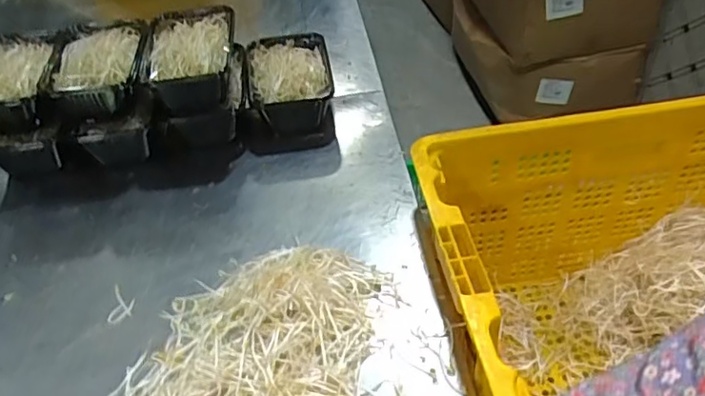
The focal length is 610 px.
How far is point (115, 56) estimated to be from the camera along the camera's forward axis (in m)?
0.817

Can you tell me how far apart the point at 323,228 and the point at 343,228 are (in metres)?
0.025

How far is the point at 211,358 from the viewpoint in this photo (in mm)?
617

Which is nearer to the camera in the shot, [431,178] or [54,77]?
[431,178]

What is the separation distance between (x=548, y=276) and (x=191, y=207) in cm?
55.0

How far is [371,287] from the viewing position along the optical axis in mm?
677

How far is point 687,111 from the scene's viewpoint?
764 millimetres

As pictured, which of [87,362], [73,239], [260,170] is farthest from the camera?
[260,170]

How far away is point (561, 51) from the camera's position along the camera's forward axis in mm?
1860

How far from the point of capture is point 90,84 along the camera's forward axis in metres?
0.794

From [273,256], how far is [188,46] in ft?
1.033

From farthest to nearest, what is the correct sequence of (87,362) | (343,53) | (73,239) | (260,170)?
(343,53)
(260,170)
(73,239)
(87,362)

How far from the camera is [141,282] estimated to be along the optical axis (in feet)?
2.322

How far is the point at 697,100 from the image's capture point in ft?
2.492

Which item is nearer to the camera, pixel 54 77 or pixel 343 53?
pixel 54 77

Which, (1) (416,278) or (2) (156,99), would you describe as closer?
(1) (416,278)

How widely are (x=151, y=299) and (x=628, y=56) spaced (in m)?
1.744

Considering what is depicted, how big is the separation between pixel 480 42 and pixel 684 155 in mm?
1225

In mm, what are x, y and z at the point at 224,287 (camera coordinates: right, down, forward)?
(-143, 101, 681)

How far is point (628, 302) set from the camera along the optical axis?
2.803ft

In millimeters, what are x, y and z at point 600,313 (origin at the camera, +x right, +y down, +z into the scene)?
(356, 166, 873)

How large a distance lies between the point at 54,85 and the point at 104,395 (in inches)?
16.04

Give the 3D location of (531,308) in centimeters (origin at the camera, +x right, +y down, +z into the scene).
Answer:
(26.7, 16.6, 91.0)
